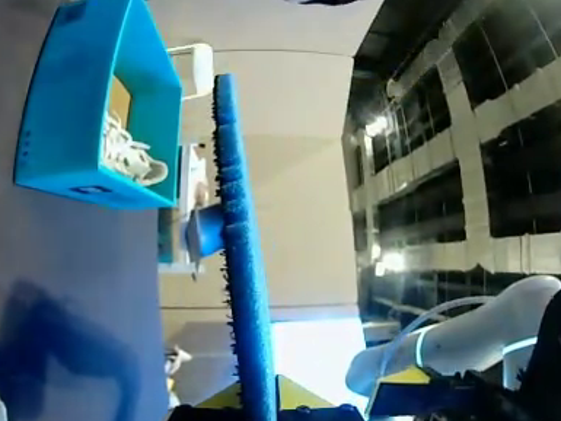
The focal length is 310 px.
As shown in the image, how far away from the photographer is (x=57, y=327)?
357mm

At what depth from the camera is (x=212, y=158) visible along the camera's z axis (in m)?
2.613

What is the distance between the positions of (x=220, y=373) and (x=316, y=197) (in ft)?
5.277

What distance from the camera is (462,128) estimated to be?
12.421 feet

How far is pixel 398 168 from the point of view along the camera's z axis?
5416mm

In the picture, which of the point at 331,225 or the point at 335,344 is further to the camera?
the point at 331,225

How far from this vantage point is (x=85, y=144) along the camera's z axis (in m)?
0.296

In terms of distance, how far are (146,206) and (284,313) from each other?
6.204ft

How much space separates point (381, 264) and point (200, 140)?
176.90 inches

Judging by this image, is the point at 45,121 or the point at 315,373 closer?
the point at 45,121

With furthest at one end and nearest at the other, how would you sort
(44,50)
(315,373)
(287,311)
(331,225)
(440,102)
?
(440,102), (331,225), (287,311), (315,373), (44,50)

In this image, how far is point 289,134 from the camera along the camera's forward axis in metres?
2.774

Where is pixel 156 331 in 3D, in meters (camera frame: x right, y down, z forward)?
(-0.386, 0.366, 0.847)

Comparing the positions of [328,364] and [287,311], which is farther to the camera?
[287,311]

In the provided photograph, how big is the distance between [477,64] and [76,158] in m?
4.726

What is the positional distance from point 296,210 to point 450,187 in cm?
290.8

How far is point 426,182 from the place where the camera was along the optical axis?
467.1cm

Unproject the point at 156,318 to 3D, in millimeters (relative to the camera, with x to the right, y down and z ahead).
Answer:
(-389, 328, 865)

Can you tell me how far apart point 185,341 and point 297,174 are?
1.641 metres

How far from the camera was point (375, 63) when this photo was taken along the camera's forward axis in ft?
18.001

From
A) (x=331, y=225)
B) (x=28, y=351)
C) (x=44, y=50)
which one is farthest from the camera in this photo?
(x=331, y=225)

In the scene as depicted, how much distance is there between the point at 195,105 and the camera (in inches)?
94.14

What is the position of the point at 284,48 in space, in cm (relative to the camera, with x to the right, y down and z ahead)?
(4.4, -129.1, 221.1)
